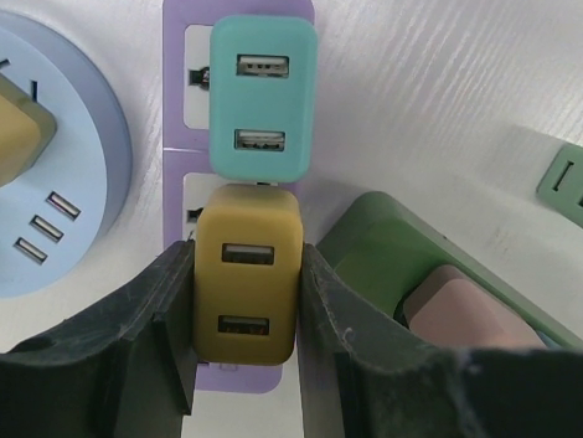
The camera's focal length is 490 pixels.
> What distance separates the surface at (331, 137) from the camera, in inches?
8 in
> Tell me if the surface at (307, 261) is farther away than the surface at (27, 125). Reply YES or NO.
NO
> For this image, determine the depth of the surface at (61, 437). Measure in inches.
2 in
